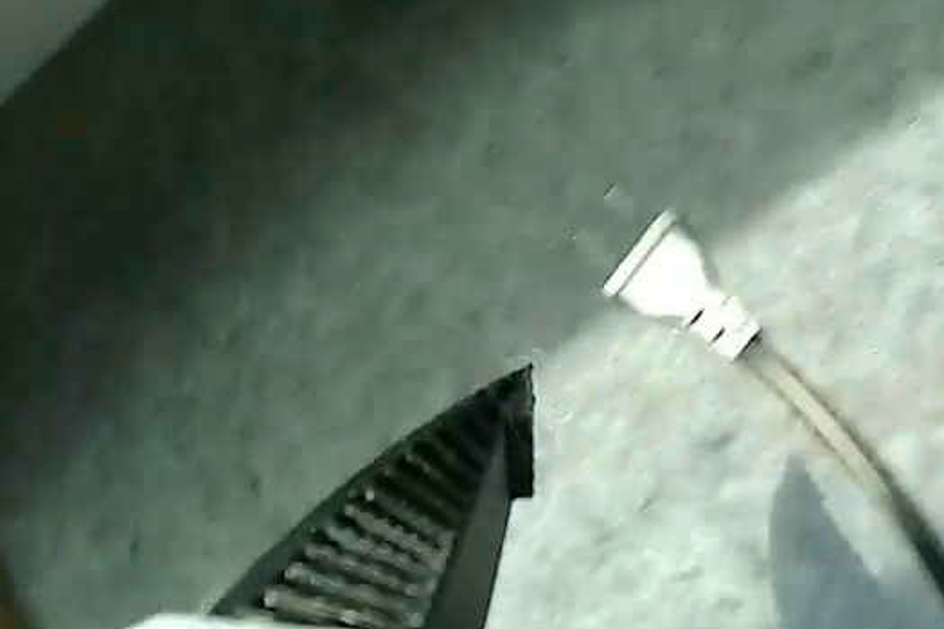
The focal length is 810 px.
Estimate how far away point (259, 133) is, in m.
0.250
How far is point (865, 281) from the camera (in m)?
0.200
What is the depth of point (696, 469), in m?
0.209
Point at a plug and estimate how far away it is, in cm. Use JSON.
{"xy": [666, 277], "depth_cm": 21.3}
